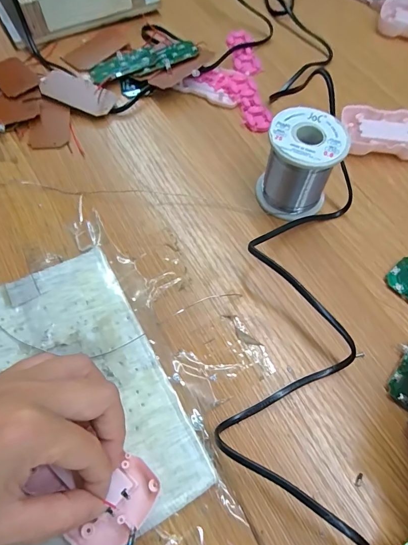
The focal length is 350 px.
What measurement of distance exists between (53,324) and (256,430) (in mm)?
164

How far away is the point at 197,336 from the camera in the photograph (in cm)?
26.3

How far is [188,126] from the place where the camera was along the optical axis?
0.392 meters

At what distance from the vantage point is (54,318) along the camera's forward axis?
26.2 centimetres

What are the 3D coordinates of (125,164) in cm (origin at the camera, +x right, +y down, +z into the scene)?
(-7.5, -9.9, 35.6)

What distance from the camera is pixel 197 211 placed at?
1.074 feet

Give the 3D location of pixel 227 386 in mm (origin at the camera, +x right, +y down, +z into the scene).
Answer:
(17, 83, 244)

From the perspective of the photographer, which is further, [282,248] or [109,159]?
[109,159]

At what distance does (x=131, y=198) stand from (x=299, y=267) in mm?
160

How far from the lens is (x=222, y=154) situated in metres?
0.361

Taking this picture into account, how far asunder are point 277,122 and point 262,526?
11.40 inches

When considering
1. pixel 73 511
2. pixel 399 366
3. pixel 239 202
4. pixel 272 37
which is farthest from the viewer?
pixel 272 37

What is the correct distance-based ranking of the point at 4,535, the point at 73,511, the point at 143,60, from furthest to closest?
the point at 143,60 → the point at 73,511 → the point at 4,535

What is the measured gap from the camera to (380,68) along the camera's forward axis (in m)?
0.467

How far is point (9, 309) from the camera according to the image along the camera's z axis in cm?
26.5

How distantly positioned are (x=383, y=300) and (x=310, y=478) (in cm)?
15.4

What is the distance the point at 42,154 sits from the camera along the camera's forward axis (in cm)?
36.0

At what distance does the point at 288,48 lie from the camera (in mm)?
455

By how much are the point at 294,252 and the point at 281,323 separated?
0.063 meters

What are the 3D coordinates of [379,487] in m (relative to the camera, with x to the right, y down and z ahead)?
(0.115, 0.141, 0.212)

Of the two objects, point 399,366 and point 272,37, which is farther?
point 272,37

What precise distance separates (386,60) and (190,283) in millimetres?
402
